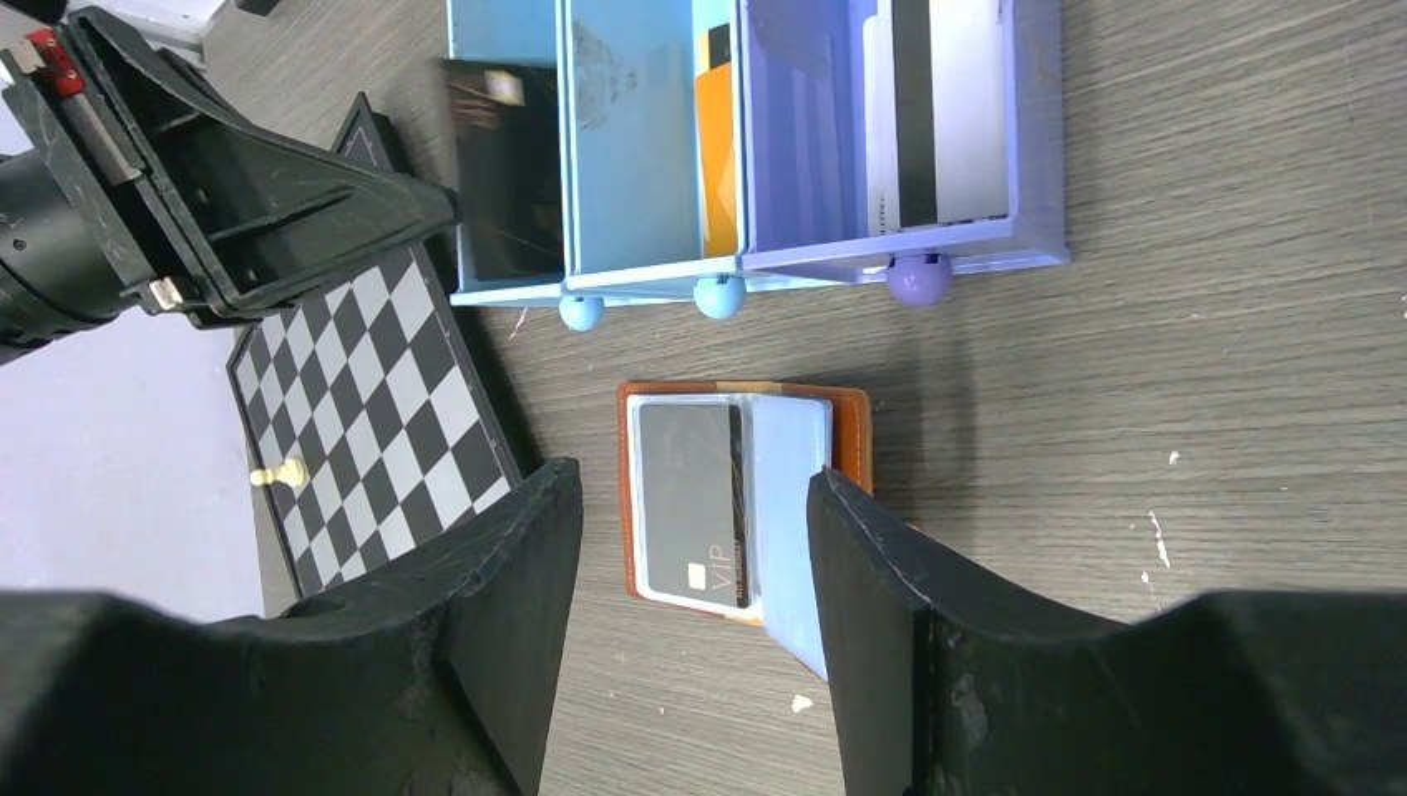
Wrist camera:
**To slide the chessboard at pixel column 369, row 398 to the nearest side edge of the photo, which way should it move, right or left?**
left

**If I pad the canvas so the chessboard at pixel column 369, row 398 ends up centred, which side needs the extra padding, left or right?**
left

